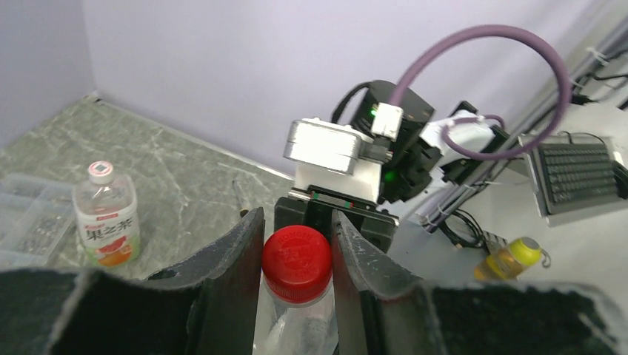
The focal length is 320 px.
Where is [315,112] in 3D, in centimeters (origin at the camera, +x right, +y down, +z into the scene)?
(0.5, -16.5, 79.3)

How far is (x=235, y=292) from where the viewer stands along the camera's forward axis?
0.288 feet

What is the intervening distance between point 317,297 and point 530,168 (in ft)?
2.20

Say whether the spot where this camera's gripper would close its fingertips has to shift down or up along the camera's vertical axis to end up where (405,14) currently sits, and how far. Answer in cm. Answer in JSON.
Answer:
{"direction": "up", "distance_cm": 33.8}

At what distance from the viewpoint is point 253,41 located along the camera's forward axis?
2.302ft

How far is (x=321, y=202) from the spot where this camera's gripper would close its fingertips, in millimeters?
71

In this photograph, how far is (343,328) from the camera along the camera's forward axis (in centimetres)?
9.3

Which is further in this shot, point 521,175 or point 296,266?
point 521,175

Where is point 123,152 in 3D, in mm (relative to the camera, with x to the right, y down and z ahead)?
(-449, -64, 751)

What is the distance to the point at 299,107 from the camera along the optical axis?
2.590 feet

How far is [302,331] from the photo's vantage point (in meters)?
0.19

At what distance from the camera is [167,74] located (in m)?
0.79

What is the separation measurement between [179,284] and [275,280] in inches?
2.66

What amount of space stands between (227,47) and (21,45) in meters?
0.39

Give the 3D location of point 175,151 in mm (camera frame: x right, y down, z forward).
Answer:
(-348, -70, 808)

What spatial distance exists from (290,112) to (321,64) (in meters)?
0.15

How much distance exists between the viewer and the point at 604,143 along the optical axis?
0.80 m

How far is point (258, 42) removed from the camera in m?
0.70

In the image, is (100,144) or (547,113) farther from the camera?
(100,144)

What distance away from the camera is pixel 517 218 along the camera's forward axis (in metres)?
1.16

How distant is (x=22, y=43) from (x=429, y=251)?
3.373 feet

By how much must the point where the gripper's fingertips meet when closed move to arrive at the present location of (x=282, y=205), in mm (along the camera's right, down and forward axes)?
(-14, 0, 65)

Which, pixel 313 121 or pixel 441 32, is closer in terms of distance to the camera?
pixel 313 121

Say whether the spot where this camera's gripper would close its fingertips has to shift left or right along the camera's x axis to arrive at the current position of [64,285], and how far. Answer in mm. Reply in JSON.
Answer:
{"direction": "left", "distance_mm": 20}

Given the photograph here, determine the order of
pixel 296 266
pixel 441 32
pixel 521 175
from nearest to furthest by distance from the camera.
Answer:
pixel 296 266, pixel 441 32, pixel 521 175

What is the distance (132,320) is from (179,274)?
32mm

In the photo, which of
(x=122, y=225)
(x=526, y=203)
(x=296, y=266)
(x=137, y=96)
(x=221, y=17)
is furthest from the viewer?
(x=526, y=203)
